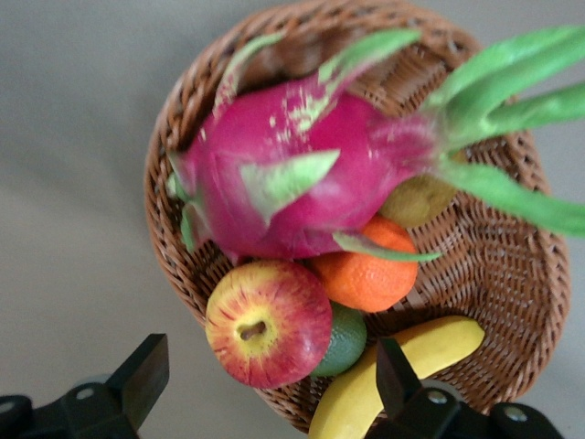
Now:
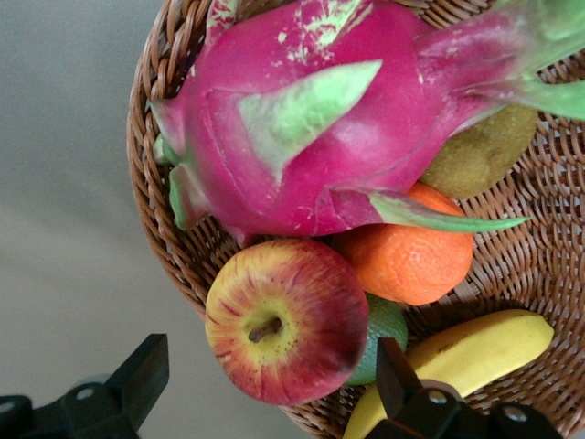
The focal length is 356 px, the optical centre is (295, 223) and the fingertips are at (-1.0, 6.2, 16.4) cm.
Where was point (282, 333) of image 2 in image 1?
[266, 333]
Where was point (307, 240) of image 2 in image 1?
[286, 262]
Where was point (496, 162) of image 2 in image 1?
[434, 202]
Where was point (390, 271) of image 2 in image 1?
[351, 285]
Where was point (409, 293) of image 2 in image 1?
[365, 302]
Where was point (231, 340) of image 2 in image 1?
[227, 338]
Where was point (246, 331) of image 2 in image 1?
[238, 332]
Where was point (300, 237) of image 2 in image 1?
[281, 259]
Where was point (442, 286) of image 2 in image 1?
[392, 297]
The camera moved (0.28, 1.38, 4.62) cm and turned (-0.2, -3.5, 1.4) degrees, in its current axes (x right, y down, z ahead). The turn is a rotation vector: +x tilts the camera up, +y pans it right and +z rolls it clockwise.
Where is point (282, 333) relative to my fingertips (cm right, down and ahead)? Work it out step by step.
Same point in image 1: (266, 333)
Lens distortion: small
Without the rotation = (266, 333) rotated by (0.2, 3.5, -1.4) degrees = (290, 332)
Parallax in x = 290 - 282 = 8 px, too small to triangulate
Depth ≈ 14.5 cm
Right of the camera = (x - centre x) × depth / focal length = (282 - 295) × 14.5 / 356 = -0.5 cm
Down from the camera = (y - centre y) × depth / focal length = (333 - 223) × 14.5 / 356 = 4.5 cm
Offset = (right, down, depth) - fingertips = (-0.5, 4.5, 14.5) - (-1.0, 6.2, 16.4) = (0.5, -1.7, -1.9) cm
Between the fingers? no
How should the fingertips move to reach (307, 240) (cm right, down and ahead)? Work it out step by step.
Same point in image 1: (286, 262)
Lens distortion: small
Without the rotation = (286, 262) rotated by (0.2, 3.5, -1.4) degrees = (309, 261)
Parallax in y = 261 - 240 = 21 px
Pixels from centre = 261 - 223 = 38 px
Depth = (focal length × move down - pixels from centre × move ahead) / parallax = (356 × 1.38 - 38 × 4.62) / 21 = (491.28 - 175.56) / 21 = 315.72 / 21 = 15.0 cm
Right of the camera = (x - centre x) × depth / focal length = (307 - 295) × 15.0 / 356 = 0.5 cm
Down from the camera = (y - centre y) × depth / focal length = (240 - 223) × 15.0 / 356 = 0.7 cm
Offset = (right, down, depth) - fingertips = (0.5, 0.7, 15.0) - (-1.0, 6.2, 16.4) = (1.5, -5.5, -1.4) cm
Between the fingers? no
